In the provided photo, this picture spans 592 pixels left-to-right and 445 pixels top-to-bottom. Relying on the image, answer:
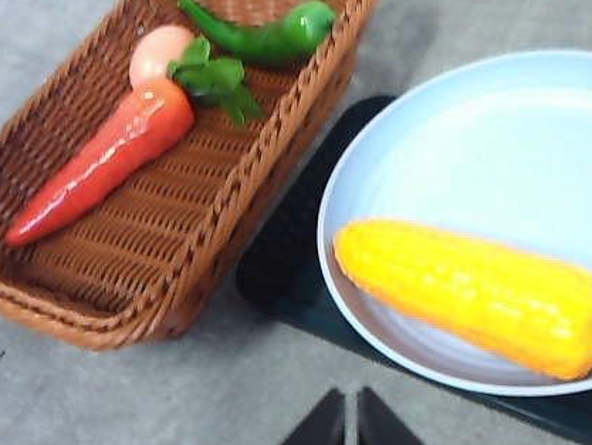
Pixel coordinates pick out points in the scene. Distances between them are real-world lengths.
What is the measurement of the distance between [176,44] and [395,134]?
169 millimetres

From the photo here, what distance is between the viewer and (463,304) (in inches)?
10.07

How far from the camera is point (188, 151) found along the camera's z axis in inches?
16.70

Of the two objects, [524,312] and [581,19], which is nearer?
[524,312]

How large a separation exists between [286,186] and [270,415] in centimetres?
14.5

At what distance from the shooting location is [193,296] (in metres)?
0.322

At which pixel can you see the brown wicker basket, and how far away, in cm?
[95,260], 38.4 cm

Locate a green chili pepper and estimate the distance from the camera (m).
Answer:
(259, 36), 0.419 m

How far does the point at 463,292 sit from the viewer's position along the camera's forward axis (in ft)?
0.842

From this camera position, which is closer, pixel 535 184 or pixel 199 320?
pixel 535 184

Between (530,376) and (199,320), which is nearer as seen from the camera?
(530,376)

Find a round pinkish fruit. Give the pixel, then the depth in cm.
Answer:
(159,51), 43.2 cm

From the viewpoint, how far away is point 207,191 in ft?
1.293

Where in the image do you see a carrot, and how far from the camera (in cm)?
(102,162), 39.8 cm

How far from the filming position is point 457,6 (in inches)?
17.72

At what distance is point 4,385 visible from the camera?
1.199 ft

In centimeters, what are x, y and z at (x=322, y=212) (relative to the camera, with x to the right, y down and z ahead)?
(1.4, -0.5, 32.3)

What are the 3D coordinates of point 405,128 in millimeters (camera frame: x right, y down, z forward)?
(61, -52, 356)

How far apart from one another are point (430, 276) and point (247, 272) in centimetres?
11.8

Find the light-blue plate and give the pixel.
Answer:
[564, 140]

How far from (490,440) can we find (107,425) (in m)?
0.188

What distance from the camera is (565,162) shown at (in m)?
0.323

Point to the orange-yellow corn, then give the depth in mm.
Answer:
(476, 296), 252 mm
